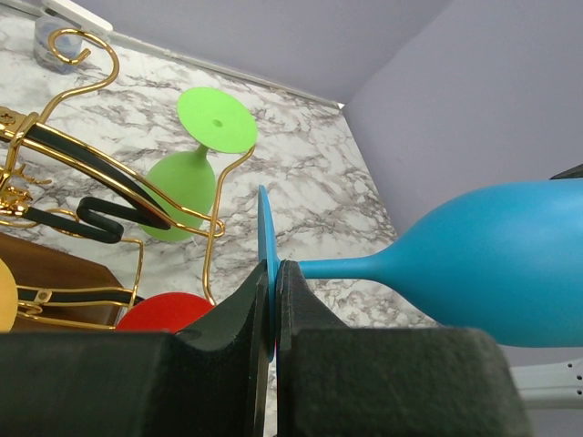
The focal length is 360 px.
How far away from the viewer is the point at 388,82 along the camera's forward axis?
1.001 meters

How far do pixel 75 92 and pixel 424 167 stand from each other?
83.6 cm

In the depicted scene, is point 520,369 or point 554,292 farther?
point 520,369

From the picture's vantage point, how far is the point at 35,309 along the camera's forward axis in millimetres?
373

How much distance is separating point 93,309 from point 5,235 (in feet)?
0.423

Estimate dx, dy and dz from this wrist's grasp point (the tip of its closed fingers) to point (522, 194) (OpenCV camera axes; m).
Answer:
(0.105, -0.031, 0.003)

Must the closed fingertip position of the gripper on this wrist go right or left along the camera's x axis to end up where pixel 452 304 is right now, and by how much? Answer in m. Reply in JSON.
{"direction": "right", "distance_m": 0.074}

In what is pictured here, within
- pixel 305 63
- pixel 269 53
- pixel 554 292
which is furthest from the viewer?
pixel 305 63

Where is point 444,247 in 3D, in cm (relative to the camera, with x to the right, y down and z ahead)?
(6.3, 1.0, 15.0)

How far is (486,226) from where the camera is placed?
146 mm

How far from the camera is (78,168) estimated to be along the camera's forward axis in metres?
0.207

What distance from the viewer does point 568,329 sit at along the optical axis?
0.141 m

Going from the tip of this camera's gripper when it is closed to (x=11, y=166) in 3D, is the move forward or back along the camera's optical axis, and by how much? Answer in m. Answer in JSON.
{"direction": "forward", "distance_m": 0.052}

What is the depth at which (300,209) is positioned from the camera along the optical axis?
748mm

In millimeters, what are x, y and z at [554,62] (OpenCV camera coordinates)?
(523, -324, 711)

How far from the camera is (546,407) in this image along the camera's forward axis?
47.7 cm

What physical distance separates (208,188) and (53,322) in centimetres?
22.5

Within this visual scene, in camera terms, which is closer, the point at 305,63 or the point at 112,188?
the point at 112,188

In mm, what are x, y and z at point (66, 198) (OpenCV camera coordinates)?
(-305, -33, 472)

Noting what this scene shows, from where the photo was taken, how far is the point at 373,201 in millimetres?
945

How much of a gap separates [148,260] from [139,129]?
23.6 centimetres

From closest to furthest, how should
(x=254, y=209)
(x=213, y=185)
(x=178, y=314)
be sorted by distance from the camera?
(x=178, y=314) → (x=213, y=185) → (x=254, y=209)

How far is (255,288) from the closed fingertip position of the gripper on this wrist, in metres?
0.041

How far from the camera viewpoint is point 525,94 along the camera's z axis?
2.458 ft

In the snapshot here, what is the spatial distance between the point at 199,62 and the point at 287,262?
0.755 m

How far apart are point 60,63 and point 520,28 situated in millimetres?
885

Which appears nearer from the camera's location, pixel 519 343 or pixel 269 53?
pixel 519 343
